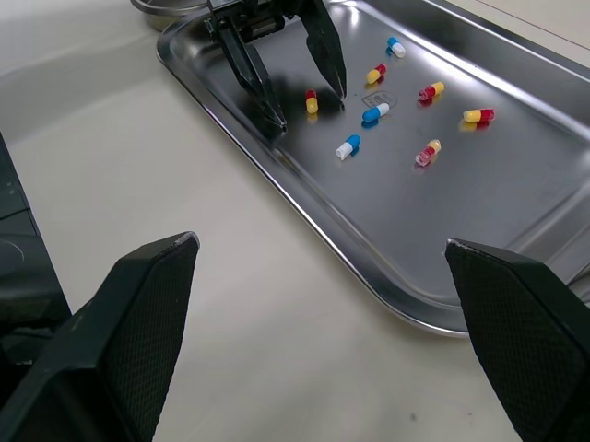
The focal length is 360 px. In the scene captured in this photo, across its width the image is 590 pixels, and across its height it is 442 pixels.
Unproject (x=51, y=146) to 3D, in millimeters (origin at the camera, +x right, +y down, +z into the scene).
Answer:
(-167, -52, 244)

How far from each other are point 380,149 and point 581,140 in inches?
4.99

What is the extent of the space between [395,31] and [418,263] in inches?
8.59

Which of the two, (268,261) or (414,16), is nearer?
(268,261)

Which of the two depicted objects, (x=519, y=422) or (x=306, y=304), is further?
(x=306, y=304)

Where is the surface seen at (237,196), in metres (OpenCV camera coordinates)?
(-0.033, -0.016, 0.210)

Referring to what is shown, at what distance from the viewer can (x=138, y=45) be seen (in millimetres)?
309

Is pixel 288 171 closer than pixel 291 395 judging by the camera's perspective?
No

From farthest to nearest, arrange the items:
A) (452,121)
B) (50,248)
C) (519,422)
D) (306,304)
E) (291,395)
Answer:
(452,121)
(50,248)
(306,304)
(291,395)
(519,422)

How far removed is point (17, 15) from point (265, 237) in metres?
0.366

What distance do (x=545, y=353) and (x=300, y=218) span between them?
0.144 metres

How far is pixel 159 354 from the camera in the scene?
0.241ft

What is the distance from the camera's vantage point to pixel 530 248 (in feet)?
0.581

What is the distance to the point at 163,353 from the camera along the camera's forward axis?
76 millimetres

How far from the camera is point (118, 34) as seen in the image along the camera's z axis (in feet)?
1.055

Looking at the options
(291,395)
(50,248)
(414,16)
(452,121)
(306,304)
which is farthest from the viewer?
(414,16)

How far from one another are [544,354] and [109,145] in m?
0.256

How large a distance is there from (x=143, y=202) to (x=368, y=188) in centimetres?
13.2

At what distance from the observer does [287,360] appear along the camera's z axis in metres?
0.158

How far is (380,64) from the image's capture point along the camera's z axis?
0.865ft

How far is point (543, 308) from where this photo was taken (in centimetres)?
6.4

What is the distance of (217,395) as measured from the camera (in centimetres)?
15.1

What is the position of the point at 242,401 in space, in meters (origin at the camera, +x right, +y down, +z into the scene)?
(-0.022, 0.074, 0.150)
